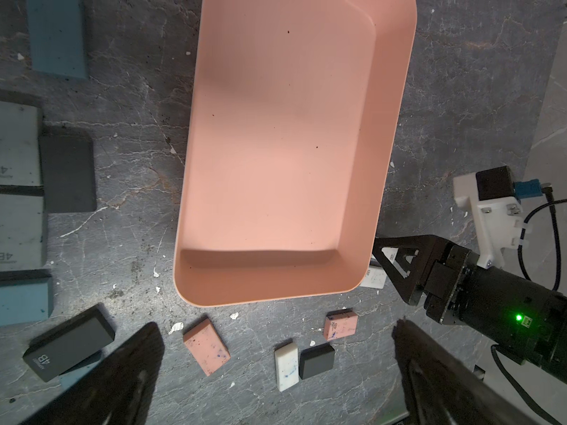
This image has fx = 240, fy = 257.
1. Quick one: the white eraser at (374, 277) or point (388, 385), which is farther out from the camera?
Point (388, 385) lies farther out.
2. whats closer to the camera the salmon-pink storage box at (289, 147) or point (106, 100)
point (106, 100)
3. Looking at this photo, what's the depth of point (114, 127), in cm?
15.9 cm, roughly.
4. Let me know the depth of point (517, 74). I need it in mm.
About 396 mm from the camera.
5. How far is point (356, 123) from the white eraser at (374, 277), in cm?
That's roughly 17.7 cm.
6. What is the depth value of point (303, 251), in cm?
It's 25.0 cm away.
